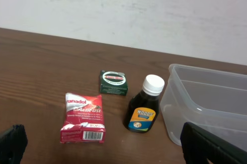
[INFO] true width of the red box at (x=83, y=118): 6.0 centimetres
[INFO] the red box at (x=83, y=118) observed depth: 26.0 centimetres
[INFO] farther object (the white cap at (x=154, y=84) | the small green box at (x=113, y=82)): the small green box
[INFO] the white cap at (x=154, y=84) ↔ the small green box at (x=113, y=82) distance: 14.4 centimetres
